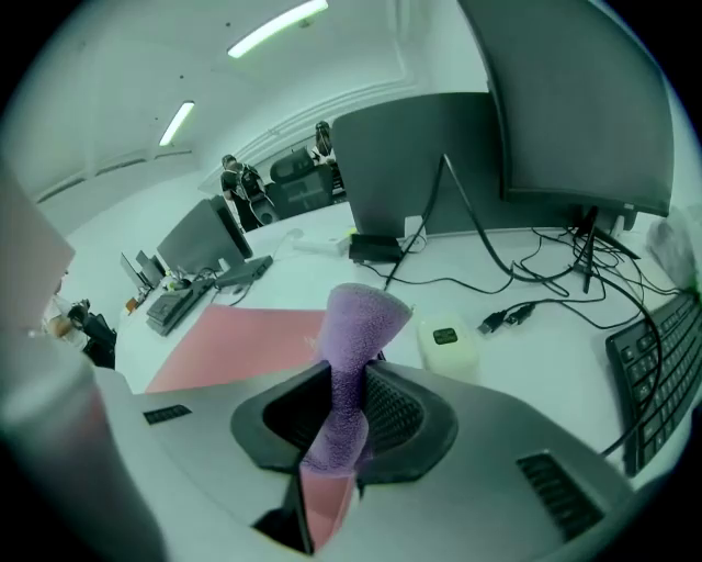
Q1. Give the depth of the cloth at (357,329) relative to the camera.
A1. 9.7cm

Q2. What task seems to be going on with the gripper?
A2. Picking up or moving a cloth

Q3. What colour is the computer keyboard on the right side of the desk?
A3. Black

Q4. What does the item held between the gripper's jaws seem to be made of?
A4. Soft fabric

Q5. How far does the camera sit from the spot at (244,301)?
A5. 33.9cm

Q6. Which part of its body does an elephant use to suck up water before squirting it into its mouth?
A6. An elephant uses its trunk to suck up water.

